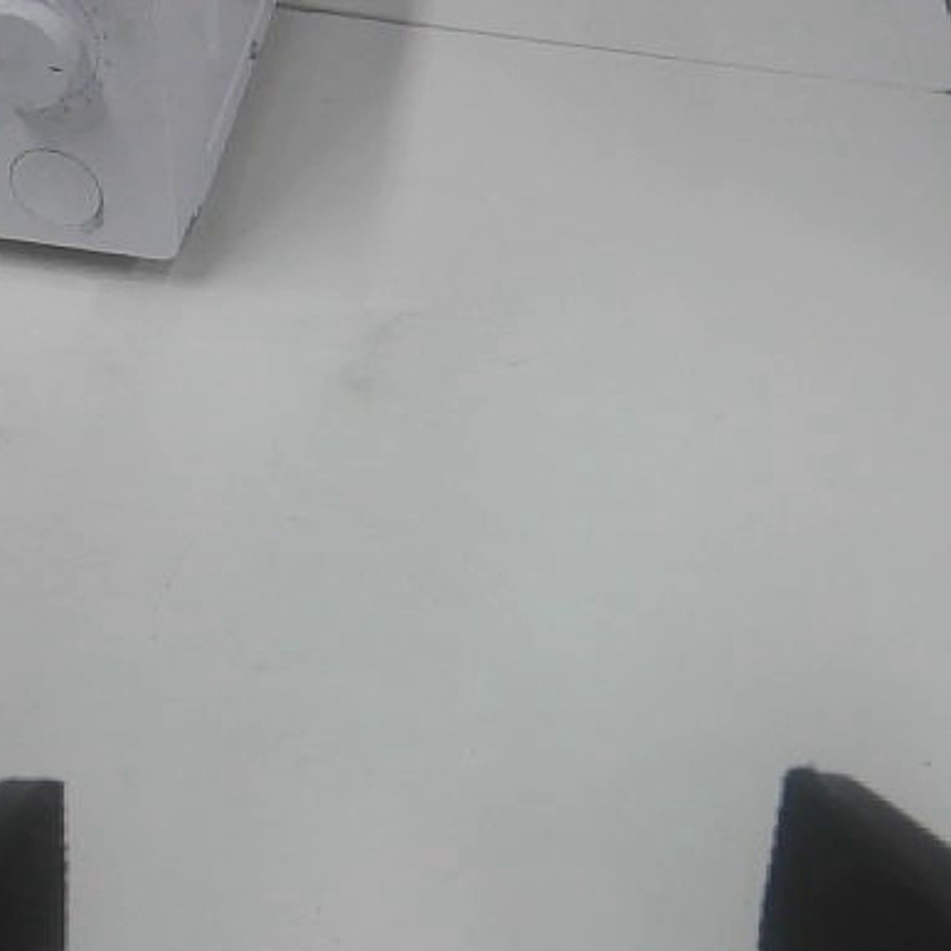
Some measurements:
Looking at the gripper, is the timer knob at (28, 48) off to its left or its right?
left
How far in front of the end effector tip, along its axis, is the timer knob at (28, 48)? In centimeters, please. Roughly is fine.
36
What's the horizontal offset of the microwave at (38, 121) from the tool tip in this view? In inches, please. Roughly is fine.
5 to the left
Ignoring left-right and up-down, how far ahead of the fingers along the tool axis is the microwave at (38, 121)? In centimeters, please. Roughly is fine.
39
